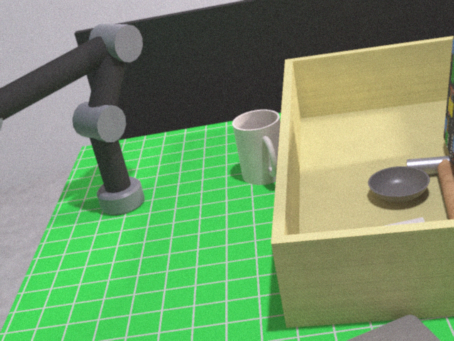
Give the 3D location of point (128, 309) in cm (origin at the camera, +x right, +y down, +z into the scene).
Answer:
(-12.8, 18.1, 87.6)

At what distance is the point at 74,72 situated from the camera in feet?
3.361

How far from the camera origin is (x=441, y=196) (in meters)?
0.970

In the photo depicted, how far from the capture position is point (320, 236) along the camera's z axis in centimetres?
73.0

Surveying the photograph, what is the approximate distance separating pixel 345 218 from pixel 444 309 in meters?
0.240

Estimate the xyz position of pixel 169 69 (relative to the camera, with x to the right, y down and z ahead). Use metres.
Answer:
(-0.131, -0.232, 1.539)

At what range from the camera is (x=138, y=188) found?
1103 mm

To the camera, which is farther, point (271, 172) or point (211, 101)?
point (211, 101)

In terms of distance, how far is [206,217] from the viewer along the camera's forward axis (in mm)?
1045

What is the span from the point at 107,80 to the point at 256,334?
0.468 metres

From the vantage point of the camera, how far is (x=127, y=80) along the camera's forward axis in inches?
61.08

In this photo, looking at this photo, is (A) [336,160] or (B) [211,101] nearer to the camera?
(A) [336,160]

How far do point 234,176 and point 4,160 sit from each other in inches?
94.19

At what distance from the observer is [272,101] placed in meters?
1.575

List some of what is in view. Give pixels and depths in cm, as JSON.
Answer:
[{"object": "bowl", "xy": [399, 183], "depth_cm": 101.3}]

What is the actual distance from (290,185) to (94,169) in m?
0.502

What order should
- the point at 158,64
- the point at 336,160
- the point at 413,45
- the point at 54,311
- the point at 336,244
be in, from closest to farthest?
1. the point at 336,244
2. the point at 54,311
3. the point at 336,160
4. the point at 413,45
5. the point at 158,64

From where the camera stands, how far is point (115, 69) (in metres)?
1.041
